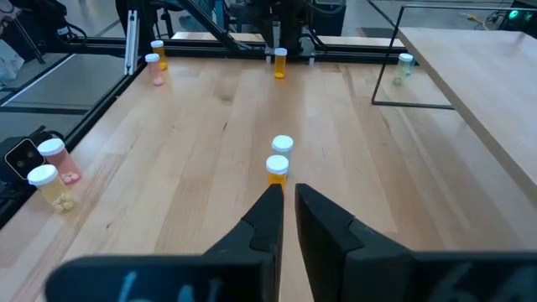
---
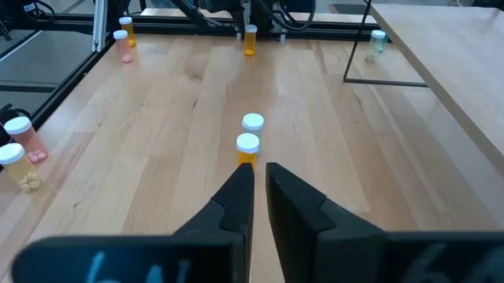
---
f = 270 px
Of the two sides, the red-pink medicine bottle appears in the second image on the left.
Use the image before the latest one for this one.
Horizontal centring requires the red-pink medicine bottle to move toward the right.
